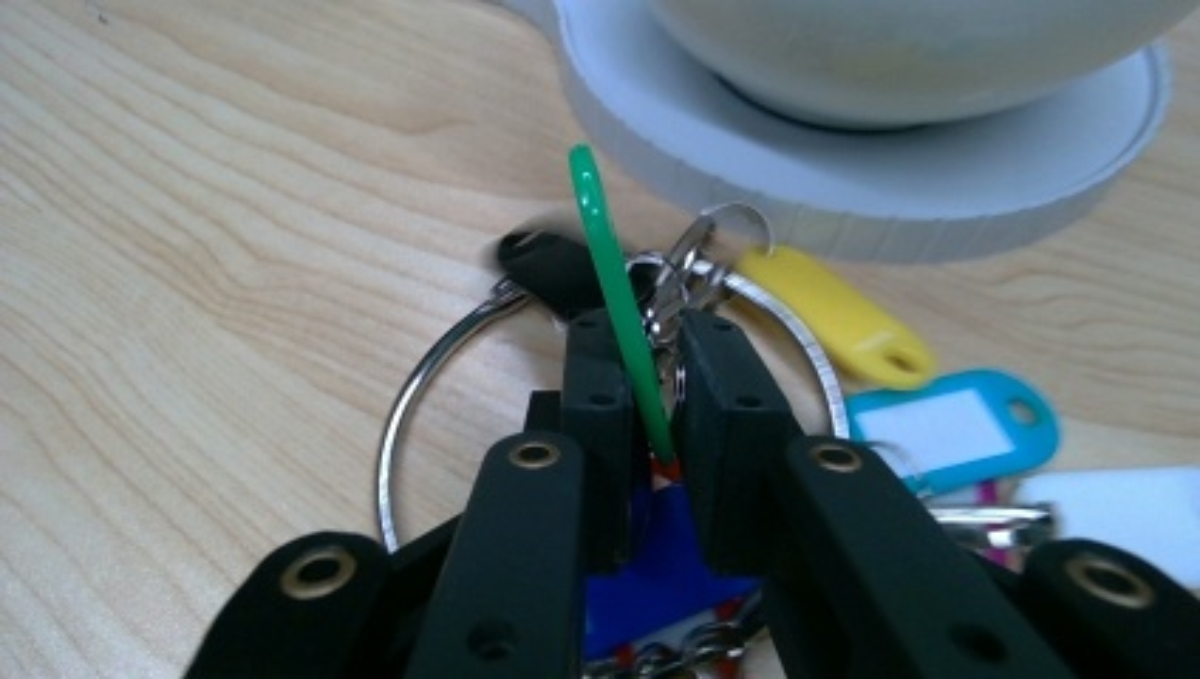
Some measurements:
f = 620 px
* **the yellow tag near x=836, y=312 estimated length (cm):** 5
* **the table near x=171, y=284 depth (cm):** 15
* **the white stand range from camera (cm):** 14
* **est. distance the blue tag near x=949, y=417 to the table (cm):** 17
